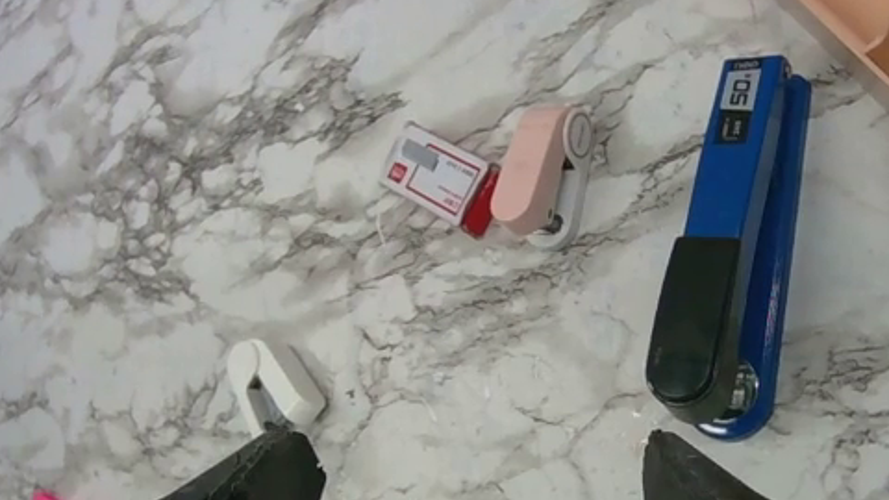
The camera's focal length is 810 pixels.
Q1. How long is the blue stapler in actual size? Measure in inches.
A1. 5.8 inches

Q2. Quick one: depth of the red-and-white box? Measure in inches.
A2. 16.4 inches

